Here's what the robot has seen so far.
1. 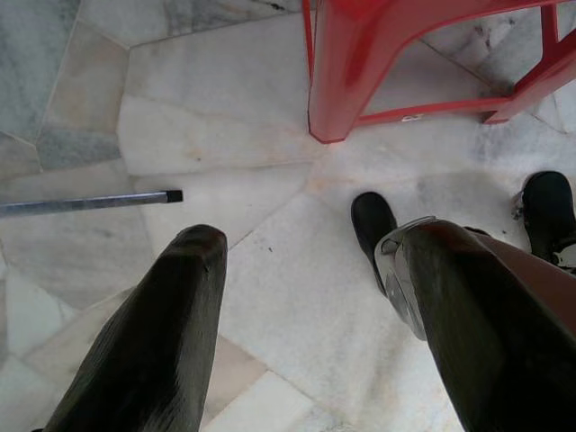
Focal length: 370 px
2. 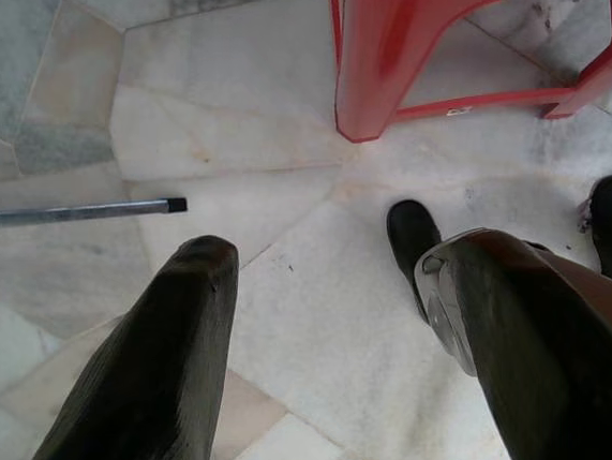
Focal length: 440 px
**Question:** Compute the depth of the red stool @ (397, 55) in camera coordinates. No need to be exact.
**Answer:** about 30 cm

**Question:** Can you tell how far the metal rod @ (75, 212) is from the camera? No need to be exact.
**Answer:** about 56 cm

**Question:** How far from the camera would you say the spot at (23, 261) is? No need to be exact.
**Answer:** about 73 cm

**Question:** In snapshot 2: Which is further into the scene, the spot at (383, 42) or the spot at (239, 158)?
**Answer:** the spot at (239, 158)

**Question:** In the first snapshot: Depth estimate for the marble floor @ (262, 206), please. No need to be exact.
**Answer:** about 66 cm

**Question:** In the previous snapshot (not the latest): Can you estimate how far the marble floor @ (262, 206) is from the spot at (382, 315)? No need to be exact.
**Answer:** about 29 cm

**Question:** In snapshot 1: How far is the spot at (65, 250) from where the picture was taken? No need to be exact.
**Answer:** about 72 cm

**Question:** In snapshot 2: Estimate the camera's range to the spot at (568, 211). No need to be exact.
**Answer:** about 63 cm

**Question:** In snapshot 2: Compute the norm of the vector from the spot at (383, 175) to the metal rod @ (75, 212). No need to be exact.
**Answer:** about 42 cm

